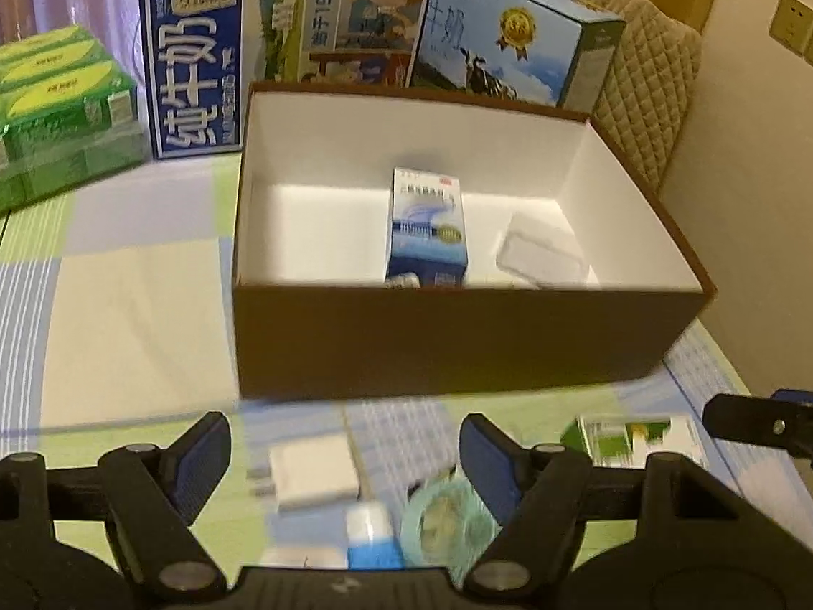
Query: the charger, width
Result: approximately 53 mm
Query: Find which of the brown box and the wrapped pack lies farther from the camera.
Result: the wrapped pack
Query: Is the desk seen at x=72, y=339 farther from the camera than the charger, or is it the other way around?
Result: the desk
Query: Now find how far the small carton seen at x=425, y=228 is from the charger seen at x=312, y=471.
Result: approximately 228 mm
